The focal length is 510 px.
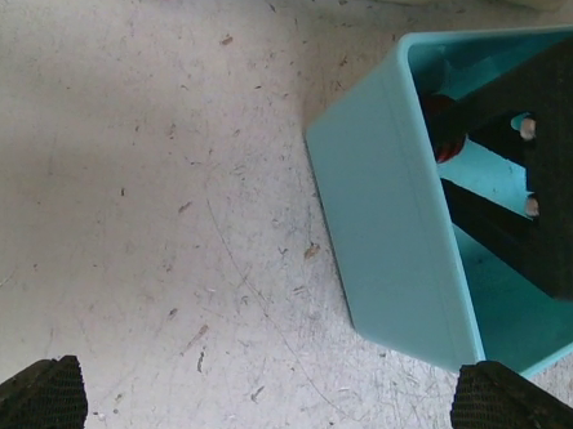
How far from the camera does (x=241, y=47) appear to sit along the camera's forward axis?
0.670ft

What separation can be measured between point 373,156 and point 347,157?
0.017m

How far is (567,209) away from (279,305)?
10.5 centimetres

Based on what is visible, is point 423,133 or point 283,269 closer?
point 423,133

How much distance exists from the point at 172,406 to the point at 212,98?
115 millimetres

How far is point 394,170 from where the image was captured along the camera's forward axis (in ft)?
0.524

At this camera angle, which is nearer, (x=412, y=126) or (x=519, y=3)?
(x=412, y=126)

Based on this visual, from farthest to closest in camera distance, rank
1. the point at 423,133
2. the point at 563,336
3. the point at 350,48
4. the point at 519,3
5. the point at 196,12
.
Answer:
1. the point at 519,3
2. the point at 350,48
3. the point at 196,12
4. the point at 563,336
5. the point at 423,133

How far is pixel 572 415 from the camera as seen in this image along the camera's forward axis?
6.9 cm

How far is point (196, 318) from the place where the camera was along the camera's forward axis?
183mm

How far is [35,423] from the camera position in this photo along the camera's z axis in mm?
74

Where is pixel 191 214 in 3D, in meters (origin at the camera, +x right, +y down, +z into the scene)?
(-0.035, 0.000, 0.186)

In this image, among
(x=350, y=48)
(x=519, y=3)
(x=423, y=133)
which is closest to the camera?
(x=423, y=133)

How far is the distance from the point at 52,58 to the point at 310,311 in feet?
0.440

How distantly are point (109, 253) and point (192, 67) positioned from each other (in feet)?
0.255

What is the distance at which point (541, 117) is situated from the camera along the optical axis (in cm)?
14.6

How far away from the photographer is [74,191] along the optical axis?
0.169 metres

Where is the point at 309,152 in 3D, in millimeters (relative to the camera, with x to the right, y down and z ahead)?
(9, -26, 212)

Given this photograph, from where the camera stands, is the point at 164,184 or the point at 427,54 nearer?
the point at 427,54

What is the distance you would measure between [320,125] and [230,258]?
0.062 meters

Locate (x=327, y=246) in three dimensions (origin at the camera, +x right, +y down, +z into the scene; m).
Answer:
(0.017, 0.013, 0.211)

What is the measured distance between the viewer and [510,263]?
0.549ft

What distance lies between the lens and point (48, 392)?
79 millimetres
